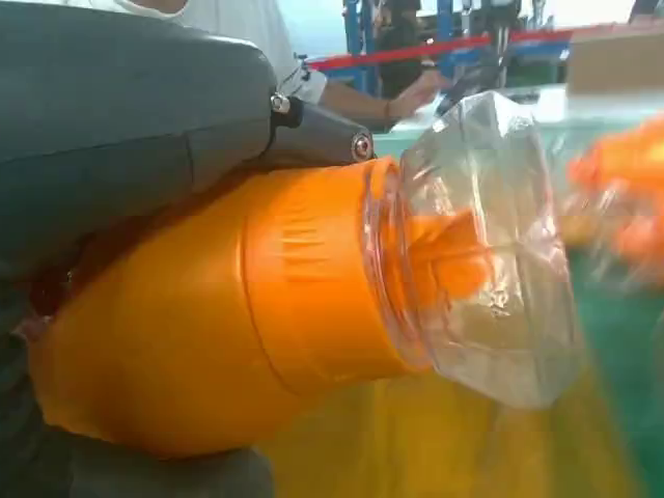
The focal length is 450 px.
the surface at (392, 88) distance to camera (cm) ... 191.7
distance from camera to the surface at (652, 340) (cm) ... 21.9
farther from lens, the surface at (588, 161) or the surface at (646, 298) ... surface at (588, 161)
